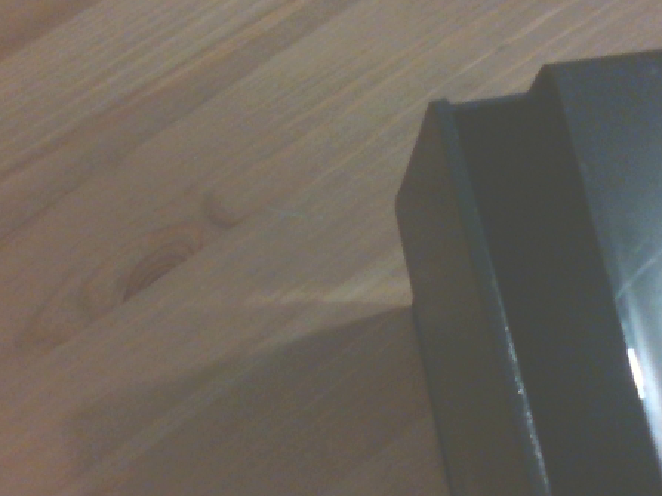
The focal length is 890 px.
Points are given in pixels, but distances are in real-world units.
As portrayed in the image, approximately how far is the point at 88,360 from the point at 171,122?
9.4 cm

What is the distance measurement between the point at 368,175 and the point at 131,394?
11.5 centimetres

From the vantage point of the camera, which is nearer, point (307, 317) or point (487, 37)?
point (307, 317)

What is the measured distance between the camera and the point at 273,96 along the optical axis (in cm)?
33.8

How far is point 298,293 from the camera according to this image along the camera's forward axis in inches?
12.36

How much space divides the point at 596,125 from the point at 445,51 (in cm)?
18.7

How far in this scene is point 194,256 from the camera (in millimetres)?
317

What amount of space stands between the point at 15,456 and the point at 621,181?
217 millimetres

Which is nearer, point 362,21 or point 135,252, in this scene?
point 135,252

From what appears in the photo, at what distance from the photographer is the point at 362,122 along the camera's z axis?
0.34 m

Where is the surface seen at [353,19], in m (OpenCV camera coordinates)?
(0.009, -0.089, 0.350)

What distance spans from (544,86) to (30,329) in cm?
20.3

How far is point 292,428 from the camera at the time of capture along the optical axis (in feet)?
0.98

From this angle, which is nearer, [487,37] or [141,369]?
[141,369]

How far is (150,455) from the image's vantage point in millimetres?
294

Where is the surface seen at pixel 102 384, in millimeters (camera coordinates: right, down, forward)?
(-77, 46, 301)

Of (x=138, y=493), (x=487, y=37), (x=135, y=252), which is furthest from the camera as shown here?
(x=487, y=37)

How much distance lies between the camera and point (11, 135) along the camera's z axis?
32.8 cm

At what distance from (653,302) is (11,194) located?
23.8 centimetres

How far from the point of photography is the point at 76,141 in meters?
0.33

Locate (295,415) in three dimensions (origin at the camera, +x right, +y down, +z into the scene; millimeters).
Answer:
(-12, 56, 301)

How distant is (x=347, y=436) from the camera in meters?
0.30

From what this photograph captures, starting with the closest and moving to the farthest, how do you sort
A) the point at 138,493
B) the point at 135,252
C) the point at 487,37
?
the point at 138,493 < the point at 135,252 < the point at 487,37
